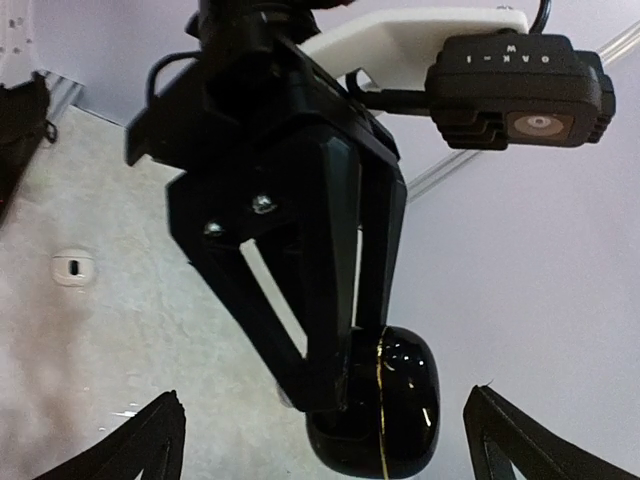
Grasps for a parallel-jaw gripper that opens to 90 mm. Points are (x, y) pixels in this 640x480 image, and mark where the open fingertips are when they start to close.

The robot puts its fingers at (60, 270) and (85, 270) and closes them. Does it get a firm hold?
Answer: No

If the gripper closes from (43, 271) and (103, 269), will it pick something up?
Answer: Yes

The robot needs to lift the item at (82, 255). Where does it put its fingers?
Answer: [[39, 268], [105, 272]]

